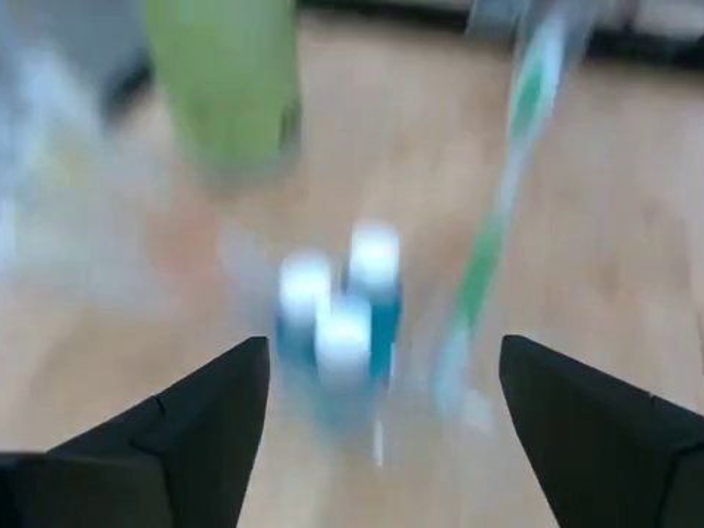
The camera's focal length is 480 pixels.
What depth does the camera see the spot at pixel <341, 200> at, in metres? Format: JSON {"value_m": 0.366}
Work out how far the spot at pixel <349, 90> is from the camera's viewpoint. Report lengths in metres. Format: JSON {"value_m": 0.460}
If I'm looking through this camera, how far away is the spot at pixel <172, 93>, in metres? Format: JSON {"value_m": 0.329}
